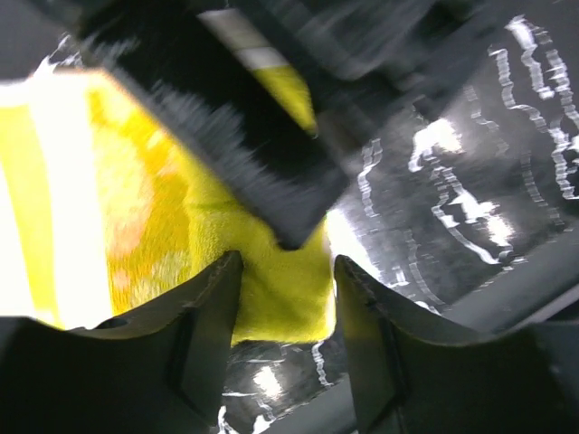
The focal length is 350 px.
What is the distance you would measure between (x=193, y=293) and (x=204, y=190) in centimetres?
5.8

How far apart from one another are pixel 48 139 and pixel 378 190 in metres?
0.149

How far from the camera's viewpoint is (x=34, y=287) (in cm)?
15.6

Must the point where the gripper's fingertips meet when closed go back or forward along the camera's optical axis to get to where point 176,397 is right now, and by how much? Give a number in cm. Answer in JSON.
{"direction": "back", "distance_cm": 7.1}

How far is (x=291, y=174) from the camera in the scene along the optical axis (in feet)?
0.224

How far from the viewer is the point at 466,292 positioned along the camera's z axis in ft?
0.580

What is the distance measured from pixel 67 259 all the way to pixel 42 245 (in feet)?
0.044

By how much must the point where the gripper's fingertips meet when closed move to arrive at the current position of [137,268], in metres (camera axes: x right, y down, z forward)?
(-0.065, 0.002, 0.002)

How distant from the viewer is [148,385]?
0.063 meters

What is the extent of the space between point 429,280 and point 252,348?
0.094 m

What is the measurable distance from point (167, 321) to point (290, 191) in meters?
0.041

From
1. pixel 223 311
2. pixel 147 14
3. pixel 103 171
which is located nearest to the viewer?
pixel 147 14

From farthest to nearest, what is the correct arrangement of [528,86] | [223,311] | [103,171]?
[528,86] → [103,171] → [223,311]

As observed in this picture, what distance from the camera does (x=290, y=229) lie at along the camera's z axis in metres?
0.070

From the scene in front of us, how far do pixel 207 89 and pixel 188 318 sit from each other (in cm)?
5.4

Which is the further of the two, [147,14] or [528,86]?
[528,86]

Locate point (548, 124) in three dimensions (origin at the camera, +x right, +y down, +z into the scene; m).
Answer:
(0.127, -0.048, 0.172)

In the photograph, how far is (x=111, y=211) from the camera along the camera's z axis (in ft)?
0.494

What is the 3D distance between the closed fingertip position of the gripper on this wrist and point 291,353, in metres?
0.053

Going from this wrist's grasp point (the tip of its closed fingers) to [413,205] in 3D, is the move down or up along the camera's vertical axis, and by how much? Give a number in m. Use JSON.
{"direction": "up", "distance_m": 0.026}

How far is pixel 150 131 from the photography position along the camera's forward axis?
14.8 centimetres

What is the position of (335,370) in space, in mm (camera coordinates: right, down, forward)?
(22, 75, 176)

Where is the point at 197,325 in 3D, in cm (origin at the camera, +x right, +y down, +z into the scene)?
(-2.5, 2.8, 9.3)

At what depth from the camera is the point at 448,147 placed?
170mm

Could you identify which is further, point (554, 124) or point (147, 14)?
point (554, 124)

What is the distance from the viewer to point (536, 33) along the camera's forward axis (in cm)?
16.8

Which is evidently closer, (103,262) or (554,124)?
(103,262)
